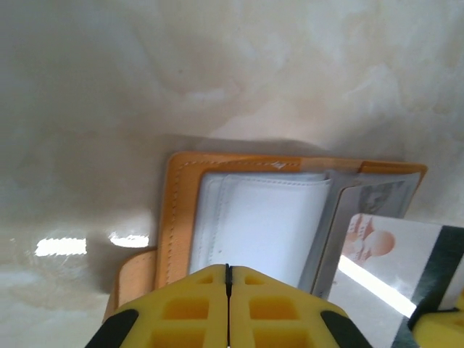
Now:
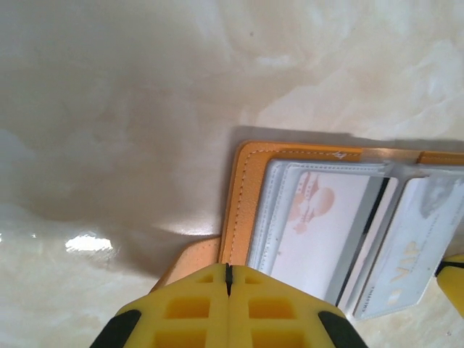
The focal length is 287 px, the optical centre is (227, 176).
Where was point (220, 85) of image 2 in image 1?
[151, 122]
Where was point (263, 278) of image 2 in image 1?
on the gripper
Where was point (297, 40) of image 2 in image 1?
[229, 74]
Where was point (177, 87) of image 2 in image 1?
[104, 128]
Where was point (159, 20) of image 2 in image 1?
[78, 65]
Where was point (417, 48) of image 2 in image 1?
[354, 73]
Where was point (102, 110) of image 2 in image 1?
[25, 156]
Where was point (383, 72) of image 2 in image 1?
[321, 97]
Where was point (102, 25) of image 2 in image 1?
[15, 74]
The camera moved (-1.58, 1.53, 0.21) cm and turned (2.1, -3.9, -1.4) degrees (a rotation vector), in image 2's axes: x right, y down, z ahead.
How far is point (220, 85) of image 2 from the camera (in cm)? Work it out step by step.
In image 1: (151, 122)
Lens distortion: small
With the camera's turn undone = (151, 122) rotated by (-2.1, 3.9, 1.4) degrees = (173, 132)
Shift in x = 173 - 220 = -47 px
Pixels from centre = 173 - 227 = -54 px
Depth = (focal length * move right - pixels from centre * move ahead) / shift = (287 * (-1.58) - (-54) * 0.21) / (-47) = (-453.46 - (-11.34)) / (-47) = -442.12 / (-47) = 9.4 cm
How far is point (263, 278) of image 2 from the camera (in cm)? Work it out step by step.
In image 1: it moves with the camera, so can't triangulate
Estimated depth ≈ 8.0 cm
